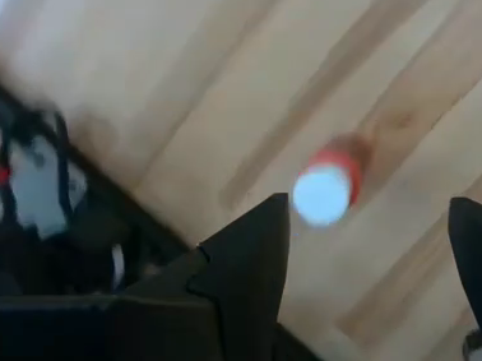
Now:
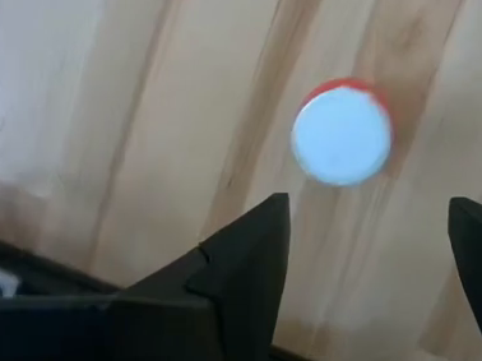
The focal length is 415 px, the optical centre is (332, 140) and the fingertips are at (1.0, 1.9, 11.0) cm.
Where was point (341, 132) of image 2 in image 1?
[321, 194]
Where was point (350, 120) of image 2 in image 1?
[325, 190]
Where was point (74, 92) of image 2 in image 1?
[160, 74]
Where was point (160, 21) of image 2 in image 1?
[233, 50]
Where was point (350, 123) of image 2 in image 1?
[325, 191]
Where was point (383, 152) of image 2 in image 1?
[344, 209]
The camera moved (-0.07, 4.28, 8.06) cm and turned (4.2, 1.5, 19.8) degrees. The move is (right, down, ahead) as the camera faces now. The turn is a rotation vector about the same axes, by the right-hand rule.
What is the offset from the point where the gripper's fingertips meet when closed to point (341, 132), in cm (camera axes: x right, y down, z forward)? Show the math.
In image 1: (321, 194)
Lens distortion: small
With the camera's turn undone = (321, 194) rotated by (-4.2, -1.5, -19.8) degrees = (335, 227)
Disparity in y = 227 - 132 = 95 px
Pixels from centre = 227 - 140 = 87 px
Depth = (focal length · move down - pixels from centre · move ahead) / disparity = (415 · 4.28 - 87 · 8.06) / 95 = (1776.2 - 701.22) / 95 = 1074.98 / 95 = 11.3 cm
Right of the camera = (x - centre x) · depth / focal length = (341 - 332) · 11.3 / 415 = 0.2 cm
Down from the camera = (y - centre y) · depth / focal length = (132 - 140) · 11.3 / 415 = -0.2 cm
From the fingertips = (right, down, depth) - fingertips = (0.2, -0.2, 11.3) - (1.0, 1.9, 11.0) = (-0.8, -2.1, 0.3) cm
Between the fingers? no
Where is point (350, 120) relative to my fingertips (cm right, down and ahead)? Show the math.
In image 1: (325, 190)
Lens distortion: small
With the camera's turn undone = (325, 190) rotated by (-4.2, -1.5, -19.8) degrees = (337, 222)
Disparity in y = 222 - 120 = 102 px
Pixels from centre = 222 - 140 = 82 px
Depth = (focal length · move down - pixels from centre · move ahead) / disparity = (415 · 4.28 - 82 · 8.06) / 102 = (1776.2 - 660.92) / 102 = 1115.28 / 102 = 10.9 cm
Right of the camera = (x - centre x) · depth / focal length = (350 - 332) · 10.9 / 415 = 0.5 cm
Down from the camera = (y - centre y) · depth / focal length = (120 - 140) · 10.9 / 415 = -0.5 cm
From the fingertips = (right, down, depth) - fingertips = (0.5, -0.5, 10.9) - (1.0, 1.9, 11.0) = (-0.5, -2.4, -0.1) cm
Between the fingers? no
